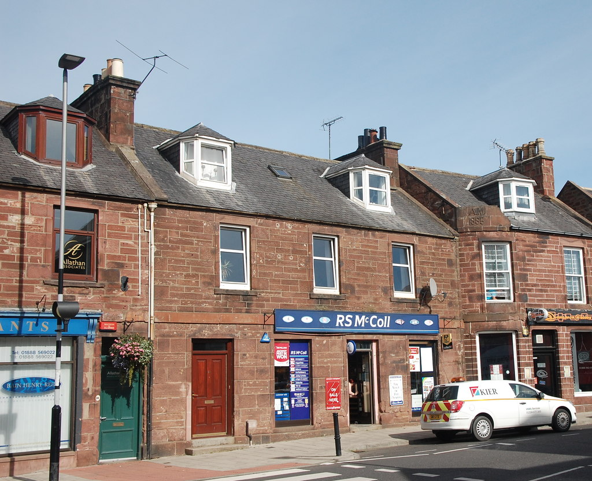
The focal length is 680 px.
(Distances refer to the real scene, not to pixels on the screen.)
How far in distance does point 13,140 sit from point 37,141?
2.81 feet

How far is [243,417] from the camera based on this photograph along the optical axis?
1739cm

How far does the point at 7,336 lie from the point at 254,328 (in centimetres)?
622

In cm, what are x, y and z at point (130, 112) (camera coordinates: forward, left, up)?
(1917, 469, 362)

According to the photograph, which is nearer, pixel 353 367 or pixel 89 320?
pixel 89 320

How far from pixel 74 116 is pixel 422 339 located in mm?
12357

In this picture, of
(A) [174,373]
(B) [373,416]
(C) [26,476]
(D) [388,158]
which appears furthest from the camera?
(D) [388,158]

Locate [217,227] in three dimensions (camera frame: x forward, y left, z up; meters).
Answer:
(17.80, 2.08, 0.35)

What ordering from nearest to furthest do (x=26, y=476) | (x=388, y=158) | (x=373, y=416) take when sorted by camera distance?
(x=26, y=476) → (x=373, y=416) → (x=388, y=158)

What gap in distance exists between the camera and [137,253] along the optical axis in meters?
16.3

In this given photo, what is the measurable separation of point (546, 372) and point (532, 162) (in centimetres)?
899

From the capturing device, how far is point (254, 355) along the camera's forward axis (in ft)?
58.6

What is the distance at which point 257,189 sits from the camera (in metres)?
20.3

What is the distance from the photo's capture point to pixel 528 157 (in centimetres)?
2816

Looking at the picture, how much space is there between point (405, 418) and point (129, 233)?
1023cm

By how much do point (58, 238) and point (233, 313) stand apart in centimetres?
477

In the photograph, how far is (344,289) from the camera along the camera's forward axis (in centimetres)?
1995

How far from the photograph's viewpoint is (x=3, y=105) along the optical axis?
19.1 meters

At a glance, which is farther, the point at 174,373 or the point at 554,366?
the point at 554,366

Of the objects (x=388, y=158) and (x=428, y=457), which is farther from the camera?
(x=388, y=158)

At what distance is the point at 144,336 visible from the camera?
52.3ft

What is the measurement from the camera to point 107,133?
61.8ft

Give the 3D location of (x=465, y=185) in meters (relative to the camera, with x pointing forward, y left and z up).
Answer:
(27.61, -6.92, 2.26)
